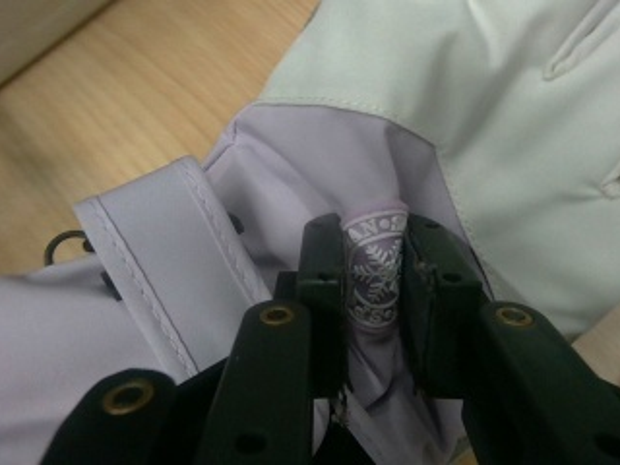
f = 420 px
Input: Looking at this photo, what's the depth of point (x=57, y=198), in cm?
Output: I'd say 17.8cm.
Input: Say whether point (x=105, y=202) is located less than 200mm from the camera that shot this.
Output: yes
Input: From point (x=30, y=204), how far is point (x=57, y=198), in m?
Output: roughly 0.012m
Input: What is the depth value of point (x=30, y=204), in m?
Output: 0.180m from the camera.
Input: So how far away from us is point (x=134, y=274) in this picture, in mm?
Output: I'd estimate 87mm.
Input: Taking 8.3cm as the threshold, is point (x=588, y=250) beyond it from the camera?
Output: yes
